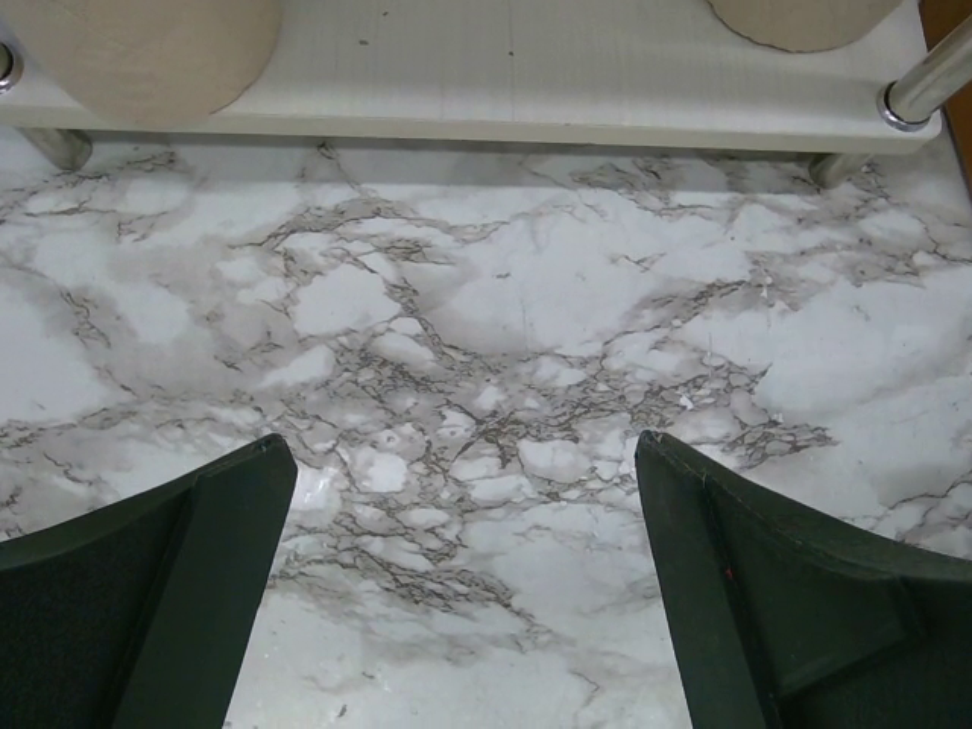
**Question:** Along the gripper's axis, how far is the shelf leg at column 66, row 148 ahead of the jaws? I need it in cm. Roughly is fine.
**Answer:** About 22 cm.

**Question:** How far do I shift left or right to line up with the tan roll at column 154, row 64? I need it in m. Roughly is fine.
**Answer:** Left by 0.13 m.

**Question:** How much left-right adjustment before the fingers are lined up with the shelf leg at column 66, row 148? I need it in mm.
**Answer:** Left by 225 mm.

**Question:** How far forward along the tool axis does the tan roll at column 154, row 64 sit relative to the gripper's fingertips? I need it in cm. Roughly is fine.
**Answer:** About 17 cm.

